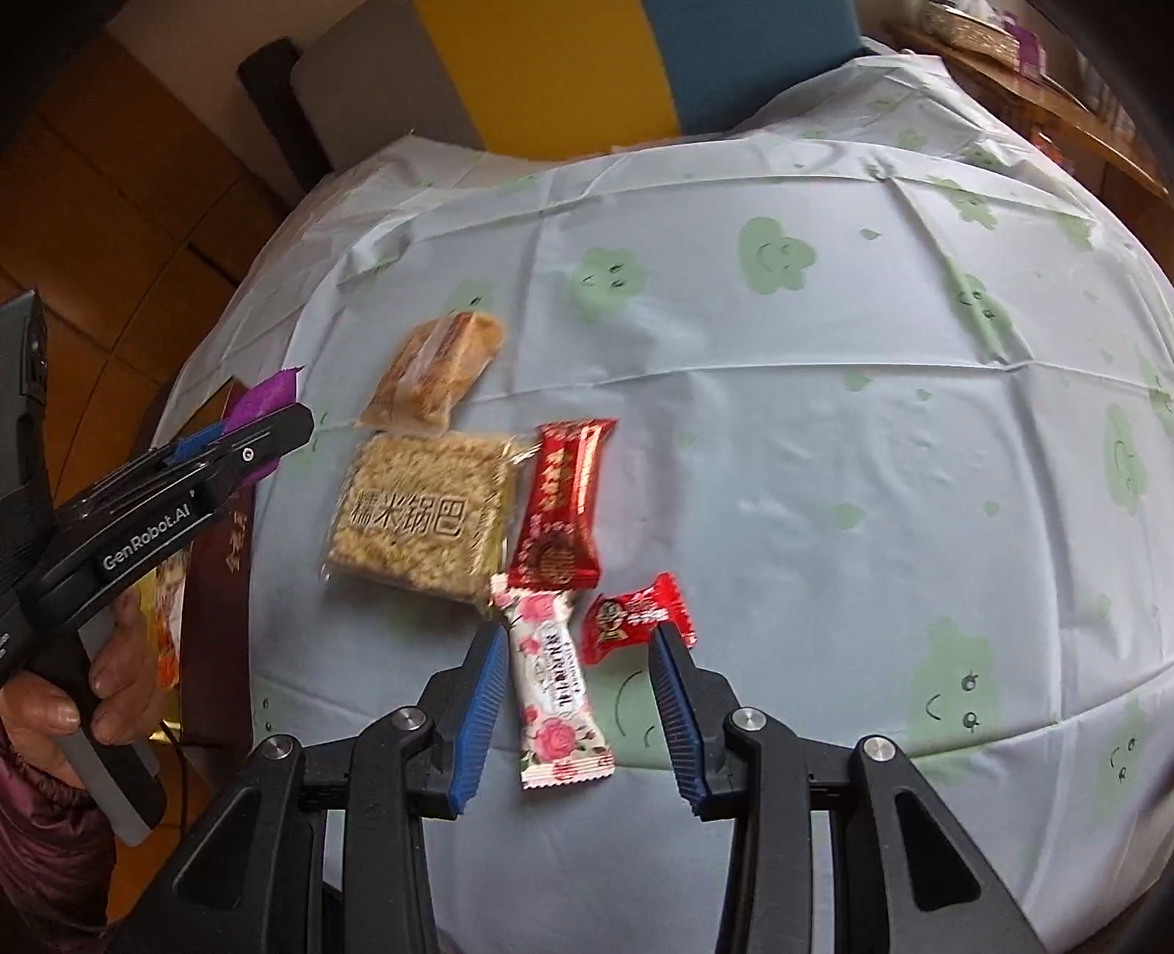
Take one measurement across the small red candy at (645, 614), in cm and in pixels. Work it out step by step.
True size ≈ 3.8 cm
Opposite edges: (583, 627), (686, 607)
Size in the image = √((686 − 583)² + (627 − 607)²) = 105 px
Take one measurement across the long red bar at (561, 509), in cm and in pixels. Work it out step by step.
True size ≈ 7.2 cm
Opposite edges: (553, 590), (570, 421)
Size in the image = √((570 − 553)² + (590 − 421)²) = 170 px
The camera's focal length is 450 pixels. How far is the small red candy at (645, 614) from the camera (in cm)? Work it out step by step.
Depth = focal length × true size ÷ size in the image = 450 × 3.8 ÷ 105 = 16.3 cm
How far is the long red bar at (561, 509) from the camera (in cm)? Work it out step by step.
Depth = focal length × true size ÷ size in the image = 450 × 7.2 ÷ 170 = 19.1 cm
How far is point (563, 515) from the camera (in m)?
0.174
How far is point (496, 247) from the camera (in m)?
0.279
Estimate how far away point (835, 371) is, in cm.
17.3
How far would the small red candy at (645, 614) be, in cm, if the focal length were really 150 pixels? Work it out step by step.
Depth = focal length × true size ÷ size in the image = 150 × 3.8 ÷ 105 = 5.4 cm
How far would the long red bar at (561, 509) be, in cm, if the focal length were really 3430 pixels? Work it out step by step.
Depth = focal length × true size ÷ size in the image = 3430 × 7.2 ÷ 170 = 145.3 cm
